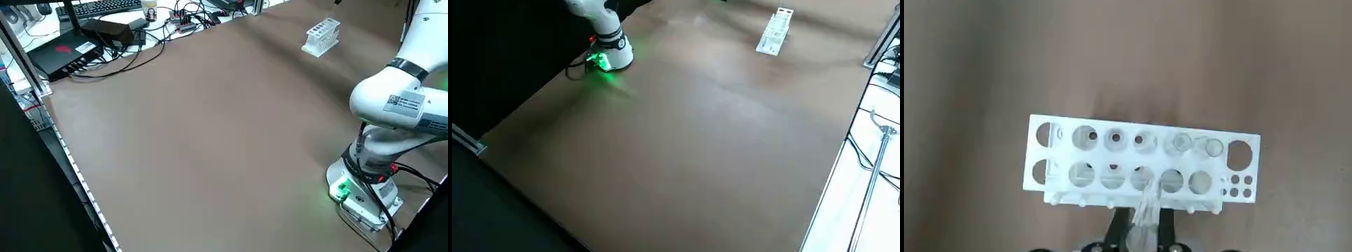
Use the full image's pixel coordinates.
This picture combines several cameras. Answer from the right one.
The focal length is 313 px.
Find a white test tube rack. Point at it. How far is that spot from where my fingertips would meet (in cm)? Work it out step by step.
Where the fingertips would meet: at (1145, 225), depth ~ 15.6 cm
White test tube rack: at (1129, 156), depth ~ 29.4 cm
Ahead = object depth - fingertip depth = 29.4 - 15.6 = 13.8 cm
Right of the fingertips ~ -2.3 cm
Down from the fingertips ~ -2.1 cm
Straight-line distance = sqrt(ahead**2 + right**2 + down**2) = sqrt(13.8**2 + (-2.3)**2 + (-2.1)**2) = 14.1 cm
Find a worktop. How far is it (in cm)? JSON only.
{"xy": [1289, 25], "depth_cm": 41.8}
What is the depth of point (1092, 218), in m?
0.376
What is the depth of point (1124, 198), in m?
0.301
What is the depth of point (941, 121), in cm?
35.4
